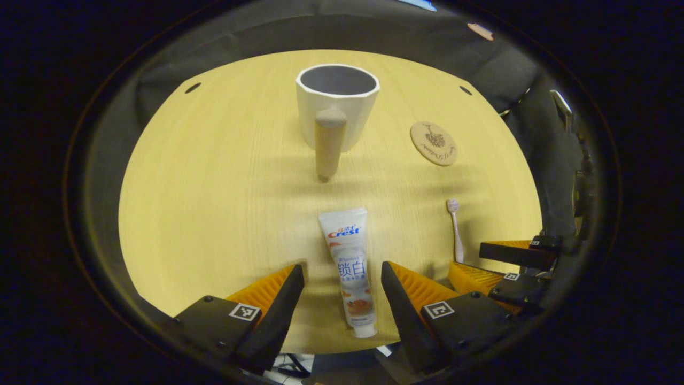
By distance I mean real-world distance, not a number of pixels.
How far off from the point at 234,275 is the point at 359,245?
149 millimetres

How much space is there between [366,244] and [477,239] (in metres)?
0.198

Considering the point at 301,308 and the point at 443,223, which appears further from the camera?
the point at 443,223

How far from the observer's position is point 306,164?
0.200 metres

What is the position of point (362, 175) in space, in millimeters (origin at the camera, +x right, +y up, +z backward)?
(25, 32, -206)

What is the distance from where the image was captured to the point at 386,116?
24.4 centimetres

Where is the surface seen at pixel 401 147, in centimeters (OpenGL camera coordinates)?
(8.7, 8.3, -22.8)

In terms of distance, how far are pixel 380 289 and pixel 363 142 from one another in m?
0.214

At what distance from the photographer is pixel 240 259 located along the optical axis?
15.7 cm

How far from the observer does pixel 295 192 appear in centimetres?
18.8

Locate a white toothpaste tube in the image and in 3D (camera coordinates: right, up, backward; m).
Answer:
(348,270), at (0.007, -0.080, -0.154)

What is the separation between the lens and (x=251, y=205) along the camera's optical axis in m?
0.176

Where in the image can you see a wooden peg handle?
(328, 142)

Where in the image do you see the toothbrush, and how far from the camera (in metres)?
(456,227), 0.198 metres

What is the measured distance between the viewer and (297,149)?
0.204 m

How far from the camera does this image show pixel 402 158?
0.222 meters

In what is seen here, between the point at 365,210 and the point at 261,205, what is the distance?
0.118 metres

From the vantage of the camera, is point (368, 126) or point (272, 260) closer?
point (272, 260)

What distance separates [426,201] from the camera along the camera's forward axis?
0.683ft

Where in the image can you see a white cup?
(336,109)

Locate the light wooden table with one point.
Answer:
(213, 181)
